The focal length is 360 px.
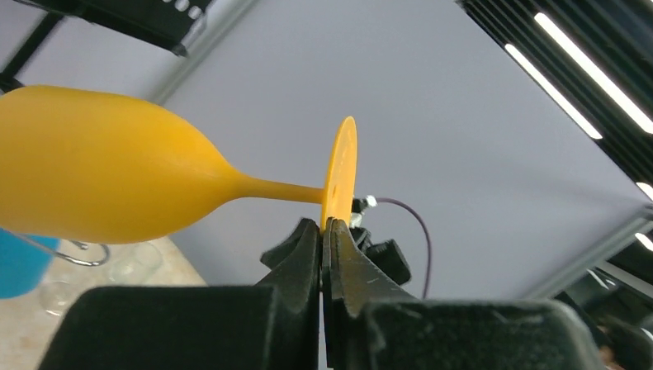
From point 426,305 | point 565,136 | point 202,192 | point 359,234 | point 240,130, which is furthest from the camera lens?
point 240,130

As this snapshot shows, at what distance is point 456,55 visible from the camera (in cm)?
82.6

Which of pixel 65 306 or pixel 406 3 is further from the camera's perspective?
pixel 406 3

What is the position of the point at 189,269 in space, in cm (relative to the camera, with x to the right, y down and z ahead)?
(-35.8, 22.1, 93.2)

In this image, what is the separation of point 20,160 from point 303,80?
0.84 metres

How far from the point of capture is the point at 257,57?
3.085 ft

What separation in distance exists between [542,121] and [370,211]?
447 mm

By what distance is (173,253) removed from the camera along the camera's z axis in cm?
92.8

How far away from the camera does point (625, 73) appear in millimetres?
2227

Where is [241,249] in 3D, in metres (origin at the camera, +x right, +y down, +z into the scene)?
(-0.238, 0.181, 1.000)

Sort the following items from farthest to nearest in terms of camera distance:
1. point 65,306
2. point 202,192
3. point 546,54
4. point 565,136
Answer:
point 546,54
point 565,136
point 65,306
point 202,192

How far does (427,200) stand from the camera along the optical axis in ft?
2.85

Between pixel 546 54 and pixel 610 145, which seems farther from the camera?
pixel 610 145

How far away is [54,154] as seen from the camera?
12.6cm

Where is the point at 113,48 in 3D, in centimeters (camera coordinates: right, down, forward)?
(-47.1, -30.2, 77.7)

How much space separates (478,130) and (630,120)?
258.1 cm

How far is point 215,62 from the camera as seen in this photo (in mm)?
966

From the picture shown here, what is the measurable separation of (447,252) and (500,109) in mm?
360

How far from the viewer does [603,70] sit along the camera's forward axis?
2362 millimetres

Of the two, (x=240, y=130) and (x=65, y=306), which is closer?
(x=65, y=306)

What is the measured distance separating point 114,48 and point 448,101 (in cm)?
76.7

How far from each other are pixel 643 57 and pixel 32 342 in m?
2.90

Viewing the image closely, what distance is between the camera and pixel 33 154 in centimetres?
12.5
